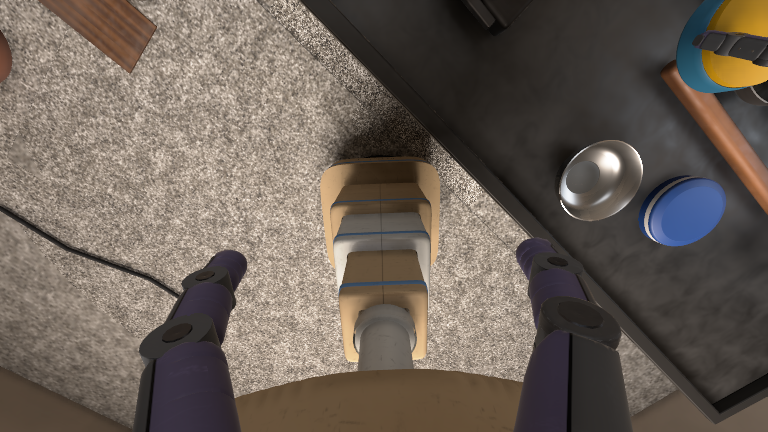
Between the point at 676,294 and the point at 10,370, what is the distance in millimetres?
3263

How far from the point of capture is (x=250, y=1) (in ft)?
3.55

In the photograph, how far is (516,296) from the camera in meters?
1.56

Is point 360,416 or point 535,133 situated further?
point 535,133

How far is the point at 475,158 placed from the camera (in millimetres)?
471

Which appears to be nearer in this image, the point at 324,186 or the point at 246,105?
the point at 324,186

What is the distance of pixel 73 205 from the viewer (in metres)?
1.35

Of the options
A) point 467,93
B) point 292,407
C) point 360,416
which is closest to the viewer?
point 360,416

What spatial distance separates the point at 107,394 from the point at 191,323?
2.68 meters

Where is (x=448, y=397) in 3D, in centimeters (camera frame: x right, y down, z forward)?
(7.2, 20.1, 30.1)

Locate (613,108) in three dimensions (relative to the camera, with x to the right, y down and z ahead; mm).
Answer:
(398, -186, 471)

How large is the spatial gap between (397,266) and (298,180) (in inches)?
34.42

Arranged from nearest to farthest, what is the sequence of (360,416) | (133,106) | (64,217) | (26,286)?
(360,416)
(133,106)
(64,217)
(26,286)

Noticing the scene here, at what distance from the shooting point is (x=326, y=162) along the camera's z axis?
129.4cm

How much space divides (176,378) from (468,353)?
6.274 feet

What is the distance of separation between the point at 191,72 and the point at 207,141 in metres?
0.28

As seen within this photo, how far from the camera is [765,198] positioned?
50.5 centimetres

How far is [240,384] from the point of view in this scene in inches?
69.35

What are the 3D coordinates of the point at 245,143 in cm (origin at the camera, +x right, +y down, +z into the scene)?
(-64.2, -33.6, 125.9)

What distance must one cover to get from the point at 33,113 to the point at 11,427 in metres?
1.79

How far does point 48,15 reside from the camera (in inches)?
43.07

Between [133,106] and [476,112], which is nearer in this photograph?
[476,112]

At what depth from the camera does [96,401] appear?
1.79m
